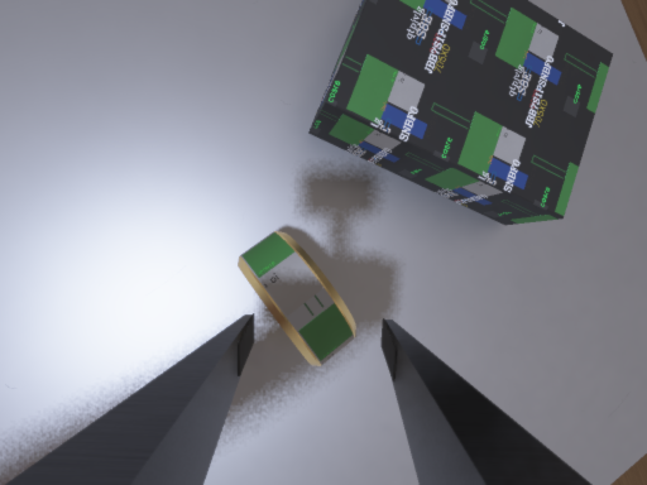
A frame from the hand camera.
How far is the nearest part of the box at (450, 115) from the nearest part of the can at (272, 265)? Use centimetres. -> 8.3 centimeters.
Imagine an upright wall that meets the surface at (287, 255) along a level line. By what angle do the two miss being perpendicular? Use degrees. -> 41 degrees.
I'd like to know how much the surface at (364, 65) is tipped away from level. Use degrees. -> 0 degrees.
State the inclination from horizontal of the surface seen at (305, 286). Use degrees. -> 13 degrees.
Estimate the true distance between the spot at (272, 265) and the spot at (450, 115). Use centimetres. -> 15.5 centimeters.
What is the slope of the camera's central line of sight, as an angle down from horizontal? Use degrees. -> 77 degrees.
